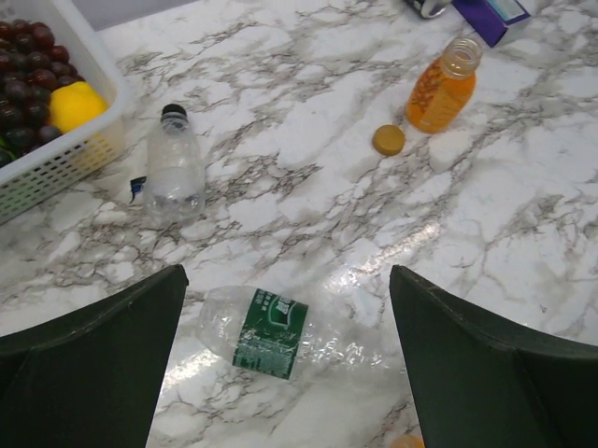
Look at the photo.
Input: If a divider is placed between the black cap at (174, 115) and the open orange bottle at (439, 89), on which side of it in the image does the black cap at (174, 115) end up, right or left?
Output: left
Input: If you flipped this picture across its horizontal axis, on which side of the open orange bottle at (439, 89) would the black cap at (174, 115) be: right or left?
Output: left
